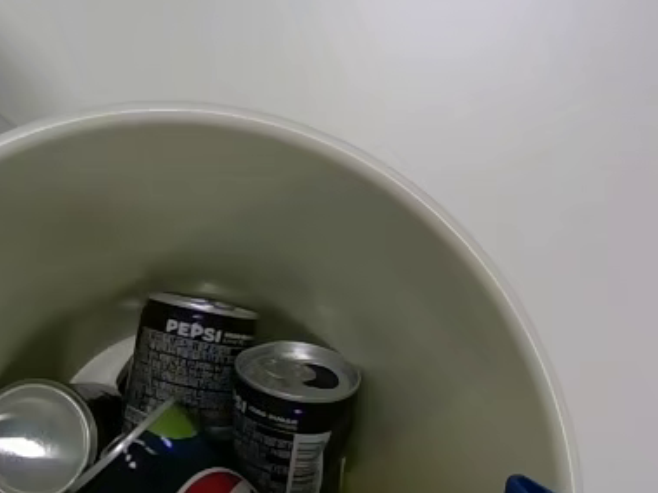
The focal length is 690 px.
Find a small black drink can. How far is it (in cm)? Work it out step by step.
Pixel: (193, 353)
Endpoints: (134, 357), (233, 377)
Apparent size = √((233 − 134)² + (377 − 357)²) = 101 px
Actual size ≈ 4.4 cm
Depth = focal length × actual size ÷ apparent size = 690 × 4.4 ÷ 101 = 30.1 cm
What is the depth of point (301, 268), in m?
0.271
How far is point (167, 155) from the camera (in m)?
0.201
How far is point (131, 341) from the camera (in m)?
0.361
